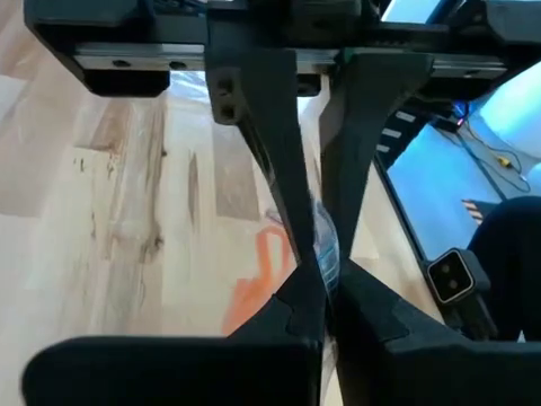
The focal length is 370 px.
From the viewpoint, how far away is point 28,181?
0.292 m

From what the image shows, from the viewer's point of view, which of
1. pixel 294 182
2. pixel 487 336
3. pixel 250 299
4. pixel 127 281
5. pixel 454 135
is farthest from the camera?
pixel 454 135

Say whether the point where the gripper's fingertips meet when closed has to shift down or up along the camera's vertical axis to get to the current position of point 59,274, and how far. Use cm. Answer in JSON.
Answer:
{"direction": "down", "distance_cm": 2.8}

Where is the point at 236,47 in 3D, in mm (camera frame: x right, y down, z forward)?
(-12, -53, 125)

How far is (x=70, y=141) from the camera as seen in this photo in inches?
13.10

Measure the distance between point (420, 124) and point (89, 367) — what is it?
30.58 inches

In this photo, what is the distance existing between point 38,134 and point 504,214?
77.5 centimetres

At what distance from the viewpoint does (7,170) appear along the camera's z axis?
0.291m

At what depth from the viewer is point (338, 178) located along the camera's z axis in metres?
0.128

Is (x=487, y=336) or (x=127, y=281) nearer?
(x=127, y=281)

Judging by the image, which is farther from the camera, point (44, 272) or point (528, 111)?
point (528, 111)

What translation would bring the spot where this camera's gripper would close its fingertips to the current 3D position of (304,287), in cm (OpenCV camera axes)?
(-0.9, -0.2, -3.0)

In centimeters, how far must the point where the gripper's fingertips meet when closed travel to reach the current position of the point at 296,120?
5.1

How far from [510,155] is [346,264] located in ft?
10.726

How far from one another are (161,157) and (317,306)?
32.1cm

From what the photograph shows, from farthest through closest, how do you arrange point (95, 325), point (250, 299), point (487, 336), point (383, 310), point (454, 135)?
point (454, 135) > point (487, 336) > point (250, 299) > point (95, 325) > point (383, 310)

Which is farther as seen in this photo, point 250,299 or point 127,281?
point 250,299

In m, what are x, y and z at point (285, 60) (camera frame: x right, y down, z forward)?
(0.005, -0.047, 0.119)

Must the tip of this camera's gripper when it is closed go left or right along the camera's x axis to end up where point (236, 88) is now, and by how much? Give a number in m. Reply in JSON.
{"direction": "left", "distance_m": 0.028}

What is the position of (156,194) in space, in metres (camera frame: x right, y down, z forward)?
(-0.101, -0.007, 0.330)

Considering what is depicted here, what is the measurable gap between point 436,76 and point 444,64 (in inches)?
0.62

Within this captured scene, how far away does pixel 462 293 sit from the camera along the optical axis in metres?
0.339

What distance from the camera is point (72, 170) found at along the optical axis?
1.028ft

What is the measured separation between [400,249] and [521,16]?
1.021ft

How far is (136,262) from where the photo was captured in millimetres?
280

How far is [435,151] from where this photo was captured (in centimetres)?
228.0

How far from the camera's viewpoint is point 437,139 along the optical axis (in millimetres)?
2427
